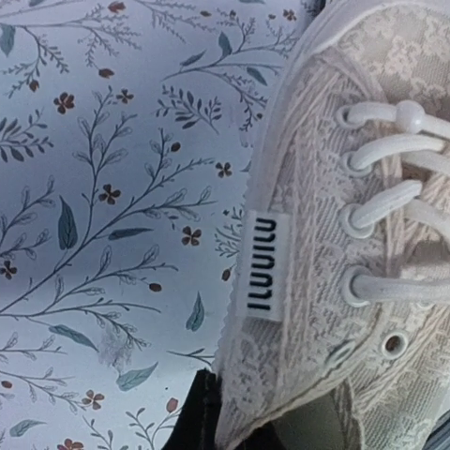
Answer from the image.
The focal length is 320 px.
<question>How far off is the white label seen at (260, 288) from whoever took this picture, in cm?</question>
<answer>7.3 cm</answer>
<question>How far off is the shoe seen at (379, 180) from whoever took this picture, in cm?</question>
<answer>7.3 cm</answer>
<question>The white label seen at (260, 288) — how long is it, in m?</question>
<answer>0.025 m</answer>
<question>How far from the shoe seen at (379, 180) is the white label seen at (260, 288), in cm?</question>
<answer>4.0 cm</answer>
